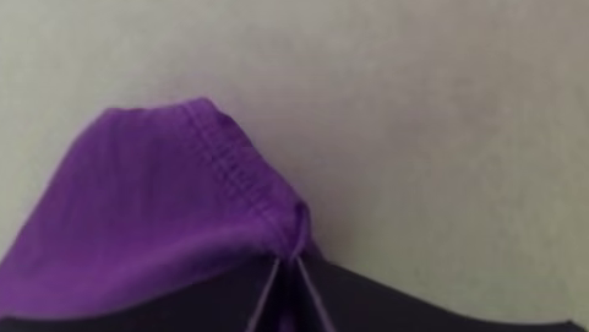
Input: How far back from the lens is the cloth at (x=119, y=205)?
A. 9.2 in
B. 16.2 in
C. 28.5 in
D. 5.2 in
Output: D
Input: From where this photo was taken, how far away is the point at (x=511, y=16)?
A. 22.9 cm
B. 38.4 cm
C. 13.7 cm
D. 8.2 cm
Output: C
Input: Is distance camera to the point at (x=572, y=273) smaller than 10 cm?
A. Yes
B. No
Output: B
